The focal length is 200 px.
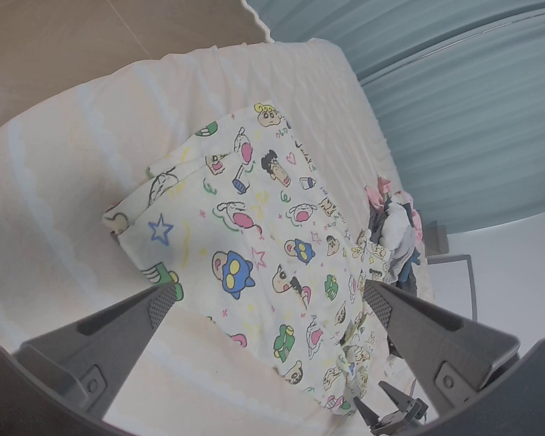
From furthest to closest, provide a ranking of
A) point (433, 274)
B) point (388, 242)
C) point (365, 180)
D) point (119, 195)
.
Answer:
point (433, 274)
point (365, 180)
point (388, 242)
point (119, 195)

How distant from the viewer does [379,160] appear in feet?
2.712

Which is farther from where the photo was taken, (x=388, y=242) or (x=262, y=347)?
(x=388, y=242)

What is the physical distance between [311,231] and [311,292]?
0.101 metres

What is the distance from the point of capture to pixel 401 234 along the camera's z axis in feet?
1.763

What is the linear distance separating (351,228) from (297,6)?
4.891 feet

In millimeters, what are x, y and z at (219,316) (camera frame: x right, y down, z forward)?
(-48, 93, 176)

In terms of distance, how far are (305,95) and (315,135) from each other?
113 mm

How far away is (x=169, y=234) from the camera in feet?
0.509

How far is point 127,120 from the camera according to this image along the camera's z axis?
0.152 m

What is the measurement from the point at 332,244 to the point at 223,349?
26.2 centimetres

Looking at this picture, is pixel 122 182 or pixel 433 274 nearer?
pixel 122 182

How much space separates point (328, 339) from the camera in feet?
1.009

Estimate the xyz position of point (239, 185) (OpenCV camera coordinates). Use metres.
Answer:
(-0.038, -0.037, 0.225)

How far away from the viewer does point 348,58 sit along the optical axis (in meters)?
1.026

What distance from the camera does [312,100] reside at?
1.437 ft

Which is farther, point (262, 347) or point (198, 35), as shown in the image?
point (198, 35)

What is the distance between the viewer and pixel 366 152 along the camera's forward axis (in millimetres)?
685

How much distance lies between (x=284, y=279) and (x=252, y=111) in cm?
24.6

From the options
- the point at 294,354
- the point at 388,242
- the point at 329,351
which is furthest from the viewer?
the point at 388,242

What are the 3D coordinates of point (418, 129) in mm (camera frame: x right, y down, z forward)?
(1062, -598, 1142)

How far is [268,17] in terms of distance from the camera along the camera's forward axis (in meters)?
1.006

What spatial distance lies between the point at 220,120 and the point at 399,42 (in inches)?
55.11
